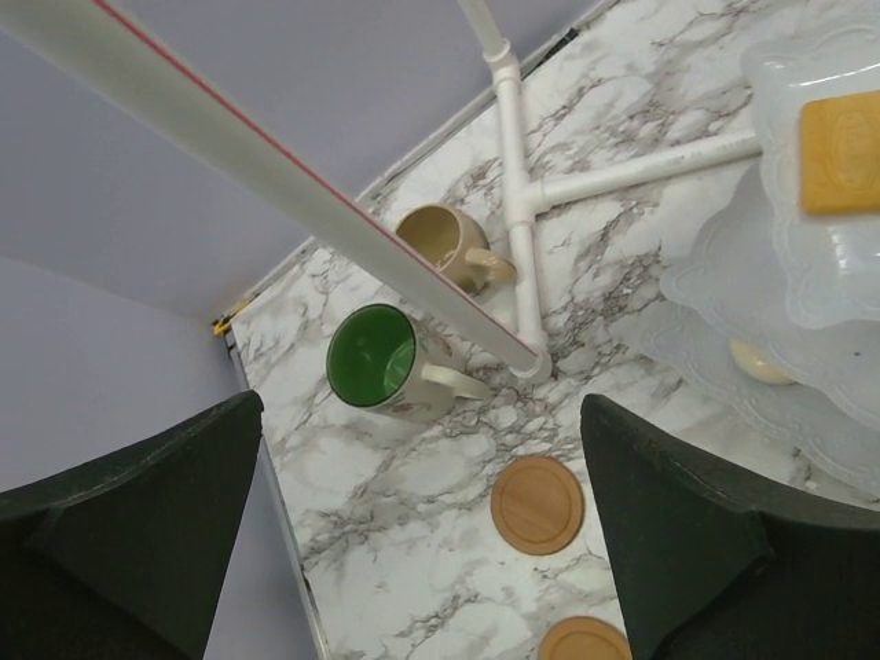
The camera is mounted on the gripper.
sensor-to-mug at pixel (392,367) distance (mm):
579
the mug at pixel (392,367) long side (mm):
141
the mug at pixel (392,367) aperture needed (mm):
92
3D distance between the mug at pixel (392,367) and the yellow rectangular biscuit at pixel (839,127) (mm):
432
